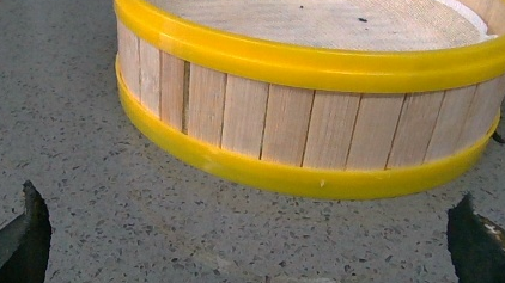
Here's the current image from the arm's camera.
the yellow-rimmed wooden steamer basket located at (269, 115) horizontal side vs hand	Right
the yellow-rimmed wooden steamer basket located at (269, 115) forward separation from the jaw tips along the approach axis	88 mm
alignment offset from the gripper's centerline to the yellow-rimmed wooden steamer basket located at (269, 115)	18 mm to the right, 22 mm down
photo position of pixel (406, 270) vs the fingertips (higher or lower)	Lower
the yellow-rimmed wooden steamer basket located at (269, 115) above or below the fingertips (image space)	Above
